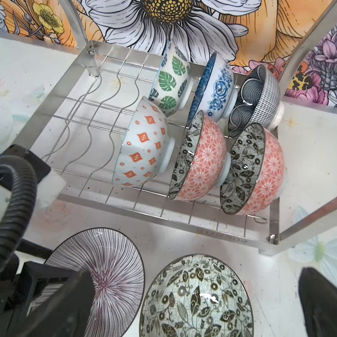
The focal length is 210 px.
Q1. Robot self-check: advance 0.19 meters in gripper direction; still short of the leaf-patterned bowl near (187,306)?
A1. No

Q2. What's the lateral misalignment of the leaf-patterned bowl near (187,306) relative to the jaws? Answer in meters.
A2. Left by 0.008 meters

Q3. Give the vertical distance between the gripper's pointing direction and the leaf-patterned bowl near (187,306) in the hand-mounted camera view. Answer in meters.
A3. Down by 0.169 meters

